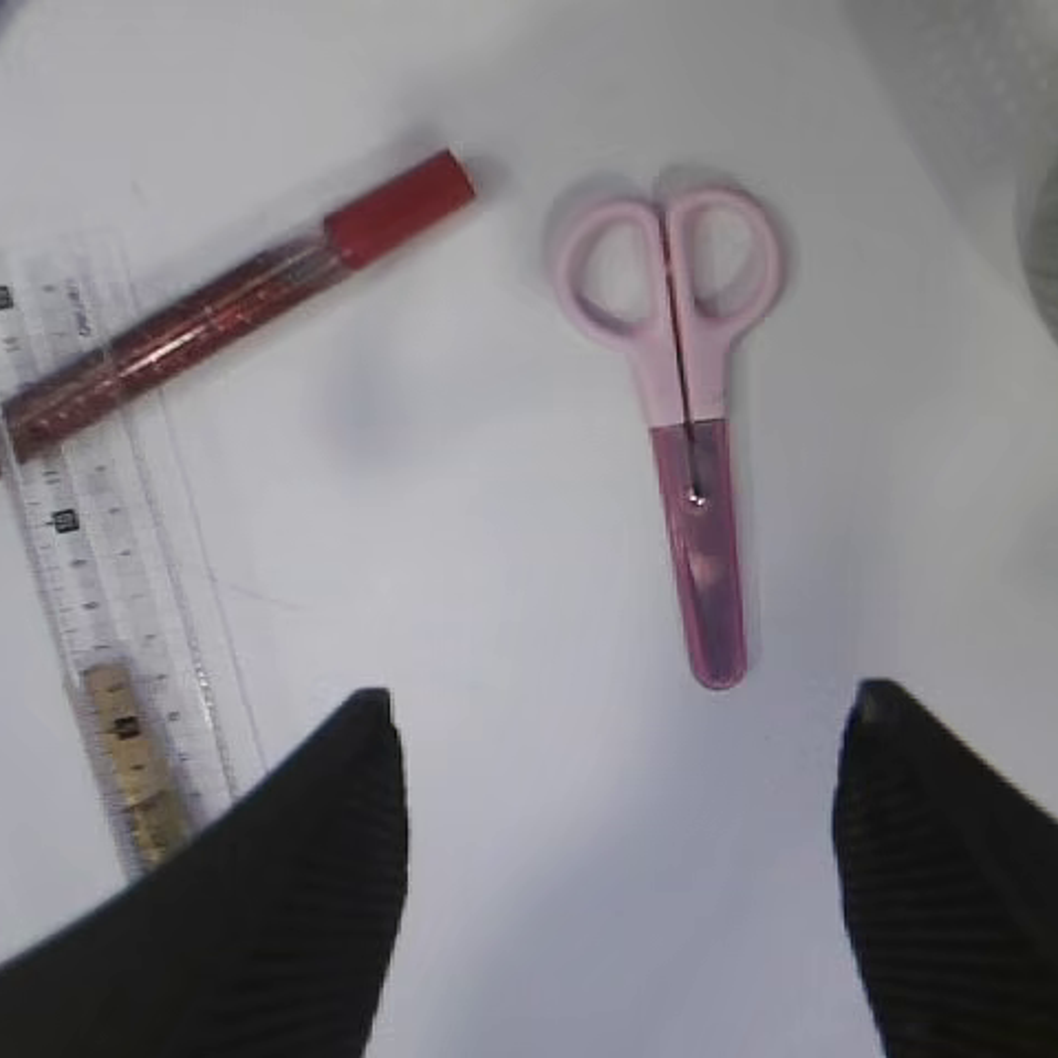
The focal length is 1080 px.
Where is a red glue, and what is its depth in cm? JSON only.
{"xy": [208, 322], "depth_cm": 24.0}
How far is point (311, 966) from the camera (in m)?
0.09
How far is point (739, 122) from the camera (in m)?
0.25
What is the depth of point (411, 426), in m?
0.26
